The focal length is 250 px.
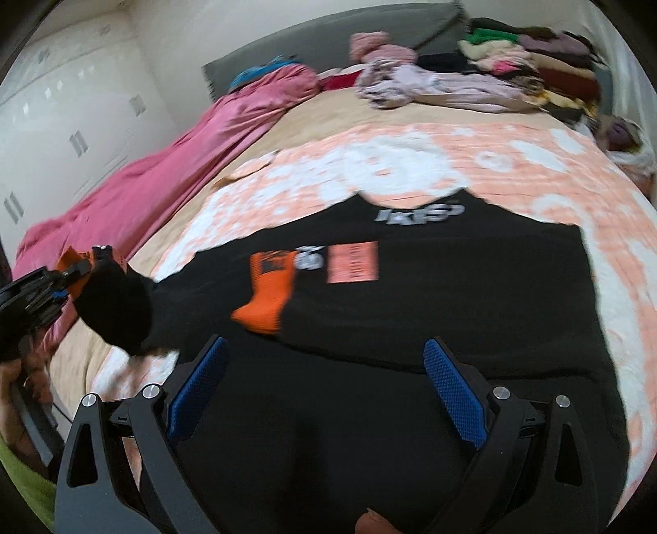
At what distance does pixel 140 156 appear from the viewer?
1738 millimetres

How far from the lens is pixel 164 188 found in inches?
22.35

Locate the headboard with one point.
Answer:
(329, 49)

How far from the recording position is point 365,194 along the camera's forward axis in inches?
13.39

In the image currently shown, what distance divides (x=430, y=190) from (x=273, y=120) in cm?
91.9

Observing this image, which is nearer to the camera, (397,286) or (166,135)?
(397,286)

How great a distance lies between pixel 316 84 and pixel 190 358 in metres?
1.642

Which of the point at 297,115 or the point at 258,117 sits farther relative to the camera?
the point at 297,115

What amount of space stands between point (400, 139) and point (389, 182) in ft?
0.546

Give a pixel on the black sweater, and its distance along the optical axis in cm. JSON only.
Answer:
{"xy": [411, 296], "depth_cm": 19.8}

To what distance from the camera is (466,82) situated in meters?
0.648

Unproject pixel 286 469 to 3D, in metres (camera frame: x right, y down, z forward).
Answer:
(-0.027, 0.134, 0.129)

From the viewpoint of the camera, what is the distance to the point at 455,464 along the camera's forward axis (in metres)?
0.103

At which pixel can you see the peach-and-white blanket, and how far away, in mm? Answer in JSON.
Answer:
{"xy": [411, 164], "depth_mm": 361}

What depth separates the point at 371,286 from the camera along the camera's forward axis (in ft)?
0.713

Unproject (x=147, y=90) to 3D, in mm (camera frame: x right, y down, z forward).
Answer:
(-1858, -1857, 1593)

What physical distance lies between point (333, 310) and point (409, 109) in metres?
0.701

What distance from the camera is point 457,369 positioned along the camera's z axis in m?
0.081

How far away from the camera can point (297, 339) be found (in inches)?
7.79

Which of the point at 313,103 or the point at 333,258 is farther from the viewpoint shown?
the point at 313,103
